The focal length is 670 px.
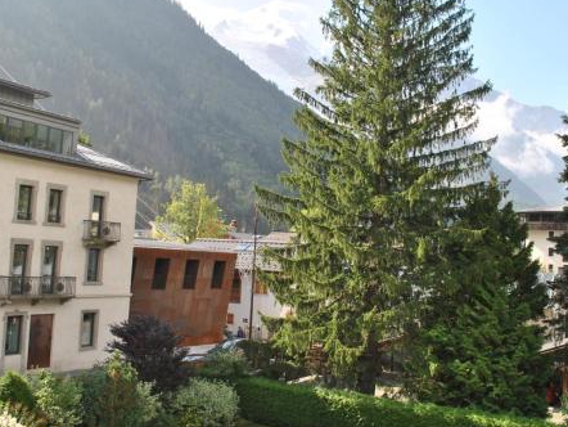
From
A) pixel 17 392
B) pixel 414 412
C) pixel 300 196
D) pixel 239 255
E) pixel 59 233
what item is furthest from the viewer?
pixel 239 255

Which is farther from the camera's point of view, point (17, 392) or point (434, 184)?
point (434, 184)

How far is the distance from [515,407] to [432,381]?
3.36 meters

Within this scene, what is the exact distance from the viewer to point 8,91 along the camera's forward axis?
39.9 m

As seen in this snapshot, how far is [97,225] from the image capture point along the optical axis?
3934cm

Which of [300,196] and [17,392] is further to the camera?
[300,196]

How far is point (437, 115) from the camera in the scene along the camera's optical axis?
95.2 ft

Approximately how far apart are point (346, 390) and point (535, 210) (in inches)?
1865

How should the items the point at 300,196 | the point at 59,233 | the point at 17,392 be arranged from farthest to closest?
the point at 59,233, the point at 300,196, the point at 17,392

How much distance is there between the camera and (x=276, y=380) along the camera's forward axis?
1233 inches

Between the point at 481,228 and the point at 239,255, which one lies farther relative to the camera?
the point at 239,255

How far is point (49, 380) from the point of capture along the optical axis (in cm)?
2245

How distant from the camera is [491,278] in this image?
2723 centimetres

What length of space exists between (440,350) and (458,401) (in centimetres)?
213

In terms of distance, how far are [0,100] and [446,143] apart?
22428 mm

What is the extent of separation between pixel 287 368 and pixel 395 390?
5.17 m

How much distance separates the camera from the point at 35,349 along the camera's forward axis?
3672 cm

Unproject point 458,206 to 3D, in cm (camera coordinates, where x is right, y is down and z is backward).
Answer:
(772, -31, -2916)

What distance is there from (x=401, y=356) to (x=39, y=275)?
20157 mm

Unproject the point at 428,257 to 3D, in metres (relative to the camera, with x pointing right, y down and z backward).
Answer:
(6.18, 1.89, -28.24)

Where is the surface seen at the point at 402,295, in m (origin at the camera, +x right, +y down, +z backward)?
(5.15, 3.53, -28.68)

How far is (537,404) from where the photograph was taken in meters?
26.4

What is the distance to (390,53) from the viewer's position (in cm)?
2926
